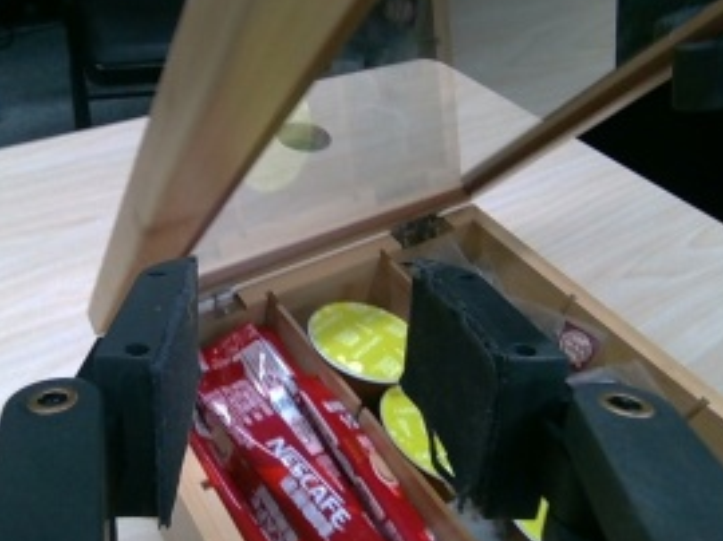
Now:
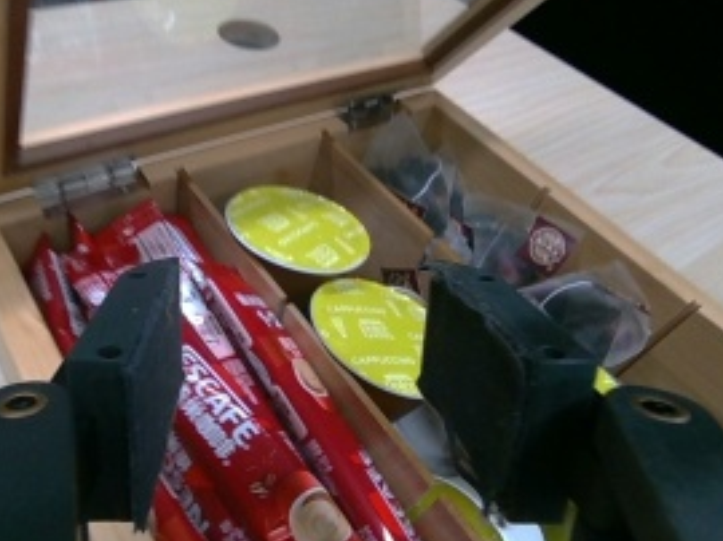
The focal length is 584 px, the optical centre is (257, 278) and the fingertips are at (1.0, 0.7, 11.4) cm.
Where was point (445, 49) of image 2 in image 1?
[485, 178]
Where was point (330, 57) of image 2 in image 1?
[385, 191]
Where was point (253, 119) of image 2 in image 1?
[325, 245]
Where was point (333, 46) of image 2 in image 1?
[387, 181]
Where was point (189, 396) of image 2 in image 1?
[296, 488]
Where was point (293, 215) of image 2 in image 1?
[361, 330]
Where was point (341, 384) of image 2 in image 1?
[407, 474]
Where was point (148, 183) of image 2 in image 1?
[244, 305]
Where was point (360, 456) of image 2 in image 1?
[425, 534]
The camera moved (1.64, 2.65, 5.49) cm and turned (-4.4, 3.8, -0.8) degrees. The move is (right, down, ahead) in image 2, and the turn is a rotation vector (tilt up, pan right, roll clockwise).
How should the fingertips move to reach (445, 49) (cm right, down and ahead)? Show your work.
Same point in image 1: (485, 178)
Lens distortion: small
Corrected for the turn = (485, 178) rotated by (4.4, -3.8, 0.8) degrees = (446, 137)
Shift in y = 137 - 49 = 88 px
Pixels from centre = 137 - 278 = -141 px
Depth = (focal length * move down - pixels from centre * move ahead) / shift = (584 * 2.65 - (-141) * 5.49) / 88 = (1547.6 - (-774.09)) / 88 = 2321.69 / 88 = 26.4 cm
Right of the camera: about 8.6 cm
Down from the camera: about -10.5 cm
From the fingertips = (right, down, depth) - fingertips = (8.6, -10.5, 26.4) - (1.0, 0.7, 11.4) = (7.6, -11.2, 15.0) cm
Would the fingertips close on that exact spot? no
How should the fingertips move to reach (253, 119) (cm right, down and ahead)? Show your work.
Same point in image 1: (325, 245)
Lens distortion: small
Corrected for the turn = (325, 245) rotated by (4.4, -3.8, 0.8) degrees = (287, 201)
Shift in y = 201 - 119 = 82 px
Pixels from centre = 201 - 278 = -77 px
Depth = (focal length * move down - pixels from centre * move ahead) / shift = (584 * 2.65 - (-77) * 5.49) / 82 = (1547.6 - (-422.73)) / 82 = 1970.33 / 82 = 24.0 cm
Right of the camera = (x - centre x) * depth / focal length = (253 - 257) * 24.0 / 584 = -0.2 cm
Down from the camera = (y - centre y) * depth / focal length = (119 - 278) * 24.0 / 584 = -6.5 cm
From the fingertips = (right, down, depth) - fingertips = (-0.2, -6.5, 24.0) - (1.0, 0.7, 11.4) = (-1.2, -7.2, 12.6) cm
Would the fingertips close on that exact spot? no
